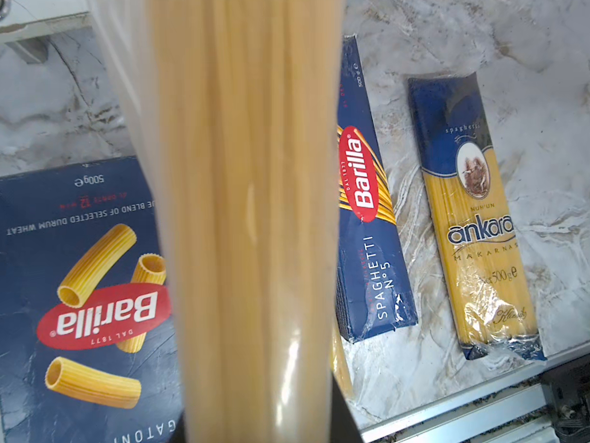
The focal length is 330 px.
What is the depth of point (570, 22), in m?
0.43
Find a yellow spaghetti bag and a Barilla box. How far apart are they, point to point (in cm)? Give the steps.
Yellow spaghetti bag: pixel (474, 228), depth ~ 33.0 cm
Barilla box: pixel (79, 305), depth ~ 21.6 cm
Difference in the image plane ~ 33.3 cm
Depth difference = 33.0 - 21.6 = 11.4 cm
Straight-line distance = sqrt(difference in the image plane**2 + depth difference**2) = sqrt(33.3**2 + 11.4**2) = 35.2 cm
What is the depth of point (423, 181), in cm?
35.5
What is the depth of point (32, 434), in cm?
20.4
